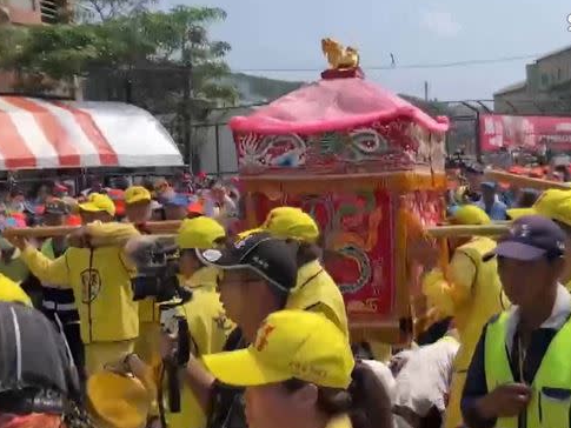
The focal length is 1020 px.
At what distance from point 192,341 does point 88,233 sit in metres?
2.67

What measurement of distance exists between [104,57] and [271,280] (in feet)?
83.8

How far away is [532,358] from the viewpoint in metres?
3.23

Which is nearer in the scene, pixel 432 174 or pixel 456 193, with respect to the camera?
pixel 432 174

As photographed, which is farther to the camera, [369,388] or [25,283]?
[25,283]

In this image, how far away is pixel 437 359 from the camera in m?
5.20

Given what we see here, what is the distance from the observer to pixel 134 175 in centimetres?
2342

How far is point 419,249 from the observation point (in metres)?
6.55

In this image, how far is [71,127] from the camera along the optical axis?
74.9 ft

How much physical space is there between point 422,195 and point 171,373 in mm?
3758

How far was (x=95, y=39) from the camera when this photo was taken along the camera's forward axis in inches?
1070

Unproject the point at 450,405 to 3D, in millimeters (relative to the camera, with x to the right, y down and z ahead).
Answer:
(760, 882, 4664)

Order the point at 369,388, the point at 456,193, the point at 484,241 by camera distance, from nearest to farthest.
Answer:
the point at 369,388 < the point at 484,241 < the point at 456,193

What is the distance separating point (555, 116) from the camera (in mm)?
31905

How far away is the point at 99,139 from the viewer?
76.4 ft

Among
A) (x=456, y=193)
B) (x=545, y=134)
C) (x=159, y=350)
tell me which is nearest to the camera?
(x=159, y=350)

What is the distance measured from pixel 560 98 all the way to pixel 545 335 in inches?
1764

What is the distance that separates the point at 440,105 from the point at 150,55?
31.2 ft

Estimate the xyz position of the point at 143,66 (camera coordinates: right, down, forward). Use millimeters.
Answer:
(-4155, -4315, 30054)

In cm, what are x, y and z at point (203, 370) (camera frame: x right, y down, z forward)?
(-31, 60, 389)

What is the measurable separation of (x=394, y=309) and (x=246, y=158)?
1.49 meters

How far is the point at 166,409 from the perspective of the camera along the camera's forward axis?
13.2 ft

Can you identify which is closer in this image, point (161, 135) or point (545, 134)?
point (161, 135)
